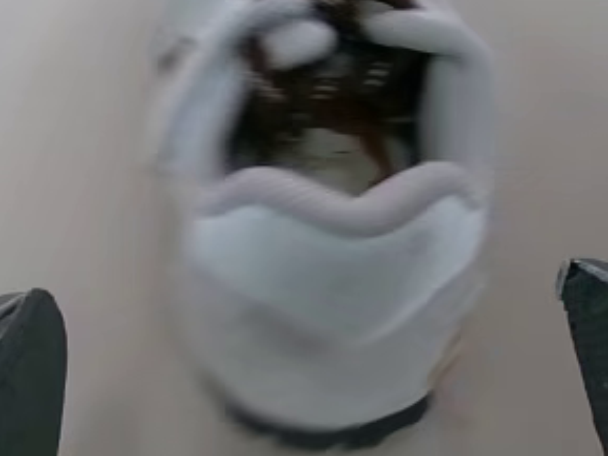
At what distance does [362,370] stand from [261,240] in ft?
0.102

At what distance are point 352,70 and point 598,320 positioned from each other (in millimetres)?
73

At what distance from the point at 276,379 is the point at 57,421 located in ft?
0.192

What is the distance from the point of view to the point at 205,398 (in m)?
0.163

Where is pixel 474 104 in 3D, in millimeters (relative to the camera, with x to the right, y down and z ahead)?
(30, -22, 149)

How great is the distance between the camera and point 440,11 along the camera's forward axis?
163mm

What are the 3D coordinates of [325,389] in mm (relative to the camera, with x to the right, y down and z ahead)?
(4, 28, 146)

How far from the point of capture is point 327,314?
0.434 feet

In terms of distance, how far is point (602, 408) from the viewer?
0.096 metres

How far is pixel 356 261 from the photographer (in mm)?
121

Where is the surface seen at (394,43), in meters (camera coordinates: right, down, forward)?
(0.016, -0.033, 0.149)

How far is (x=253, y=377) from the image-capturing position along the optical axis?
5.82 inches

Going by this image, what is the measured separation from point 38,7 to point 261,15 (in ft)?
0.347

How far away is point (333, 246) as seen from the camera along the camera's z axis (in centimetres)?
12.0

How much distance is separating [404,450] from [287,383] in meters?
0.030

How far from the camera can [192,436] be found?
0.518ft

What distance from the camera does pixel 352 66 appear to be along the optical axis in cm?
15.3

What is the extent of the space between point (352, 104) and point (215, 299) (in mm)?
43
